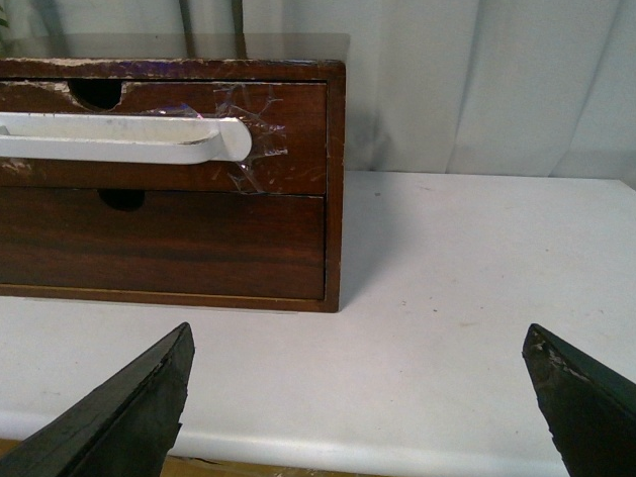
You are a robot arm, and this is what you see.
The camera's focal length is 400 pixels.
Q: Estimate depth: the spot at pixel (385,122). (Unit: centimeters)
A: about 60.1 cm
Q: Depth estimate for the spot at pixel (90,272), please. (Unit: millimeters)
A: about 363 mm
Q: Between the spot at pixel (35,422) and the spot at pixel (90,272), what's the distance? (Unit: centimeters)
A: about 13.2 cm
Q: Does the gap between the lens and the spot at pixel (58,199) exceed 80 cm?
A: no
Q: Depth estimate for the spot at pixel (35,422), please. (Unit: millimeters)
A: about 275 mm
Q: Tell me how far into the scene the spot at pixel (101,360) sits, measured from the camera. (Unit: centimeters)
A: about 31.9 cm
